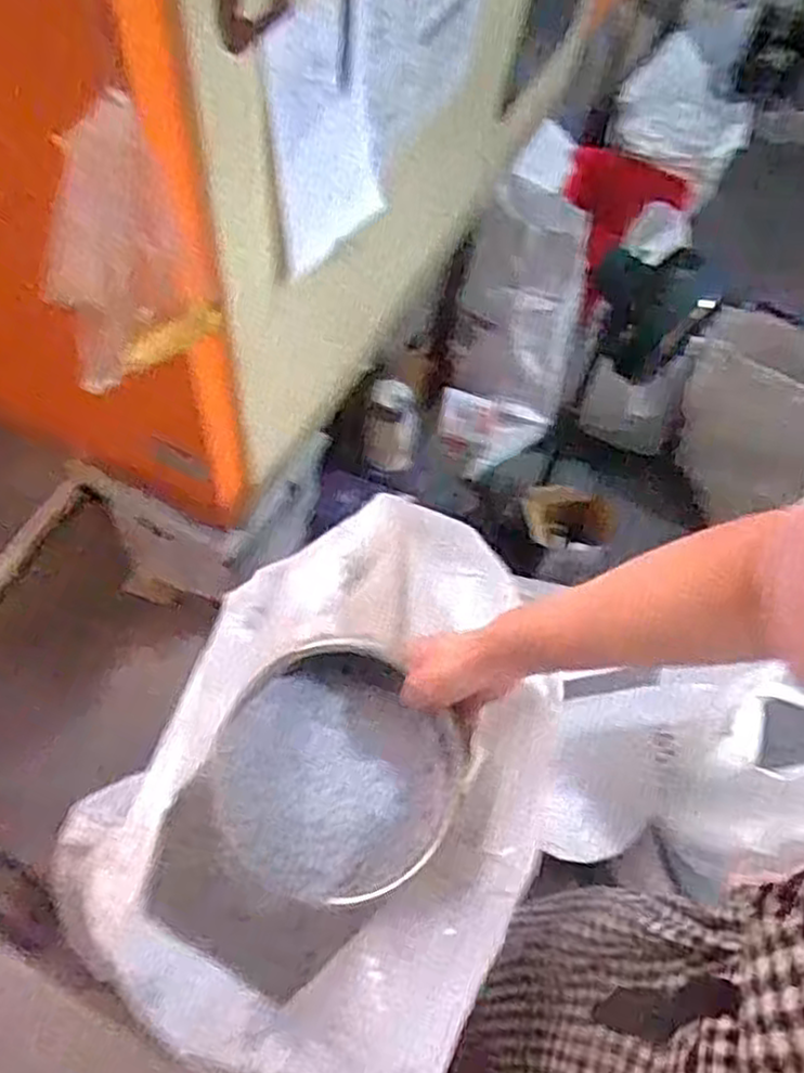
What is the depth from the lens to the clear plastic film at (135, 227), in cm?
77.1
